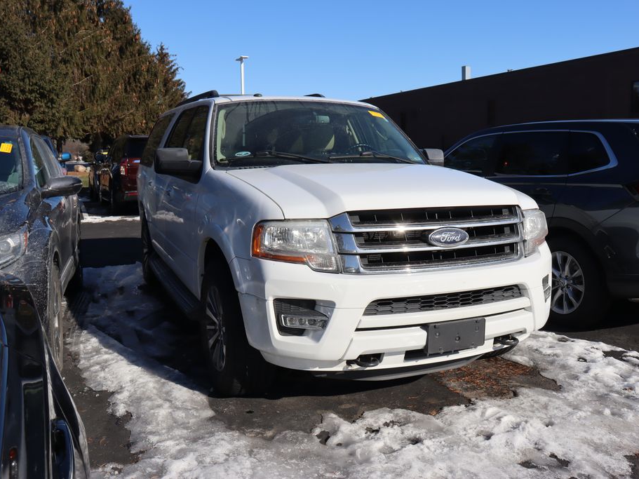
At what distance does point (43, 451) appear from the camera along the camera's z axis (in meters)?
1.52

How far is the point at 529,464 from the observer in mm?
3073

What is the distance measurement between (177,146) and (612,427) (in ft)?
13.1

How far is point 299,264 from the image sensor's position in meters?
3.27

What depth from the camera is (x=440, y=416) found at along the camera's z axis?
3.63 m

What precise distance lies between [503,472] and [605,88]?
2700cm

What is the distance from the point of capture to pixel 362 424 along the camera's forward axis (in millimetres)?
3535

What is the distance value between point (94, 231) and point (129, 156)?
8.83 ft

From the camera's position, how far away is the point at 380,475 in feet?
9.74

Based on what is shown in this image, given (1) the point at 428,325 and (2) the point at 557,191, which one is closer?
(1) the point at 428,325

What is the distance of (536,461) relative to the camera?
3111 mm

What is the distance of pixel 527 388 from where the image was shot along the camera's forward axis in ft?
13.2

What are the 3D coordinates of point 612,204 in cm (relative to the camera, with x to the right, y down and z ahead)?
(233, -28, 500)

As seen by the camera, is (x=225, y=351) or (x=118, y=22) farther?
(x=118, y=22)

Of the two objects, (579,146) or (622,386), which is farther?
(579,146)

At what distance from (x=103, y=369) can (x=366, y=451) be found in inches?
82.4

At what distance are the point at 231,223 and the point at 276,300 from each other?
1.92 feet

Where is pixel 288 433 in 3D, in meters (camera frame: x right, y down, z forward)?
(-0.17, 1.05, 3.44)

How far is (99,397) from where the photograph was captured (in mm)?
3927

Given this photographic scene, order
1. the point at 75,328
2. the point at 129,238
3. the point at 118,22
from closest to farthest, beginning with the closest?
the point at 75,328 → the point at 129,238 → the point at 118,22

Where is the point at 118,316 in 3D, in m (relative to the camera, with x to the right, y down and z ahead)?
(-1.83, 0.71, 5.85)

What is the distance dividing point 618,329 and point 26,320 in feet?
15.7

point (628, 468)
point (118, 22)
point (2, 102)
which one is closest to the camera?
point (628, 468)
